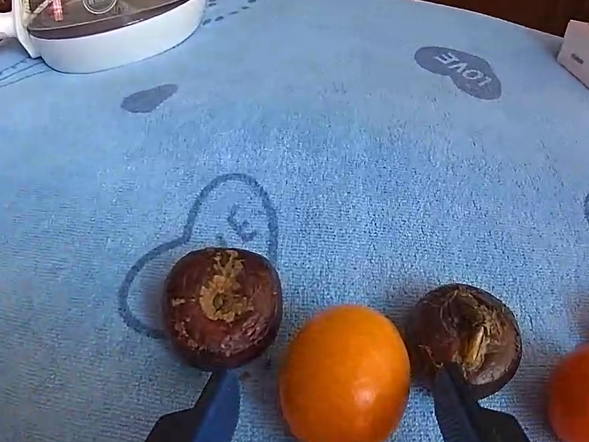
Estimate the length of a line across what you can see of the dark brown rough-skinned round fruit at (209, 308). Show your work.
Real span ≈ 3.8 cm
Edges: (162, 308), (281, 308)
Apparent span = 281 − 162 = 119 px
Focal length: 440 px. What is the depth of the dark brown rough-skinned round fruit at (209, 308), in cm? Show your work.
Depth = focal length × real span ÷ apparent span = 440 × 3.8 ÷ 119 = 14.1 cm
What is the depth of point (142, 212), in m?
0.176
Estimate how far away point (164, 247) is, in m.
0.166
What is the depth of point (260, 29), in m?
0.299
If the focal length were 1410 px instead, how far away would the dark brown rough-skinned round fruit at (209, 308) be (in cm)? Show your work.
Depth = focal length × real span ÷ apparent span = 1410 × 3.8 ÷ 119 = 45.0 cm
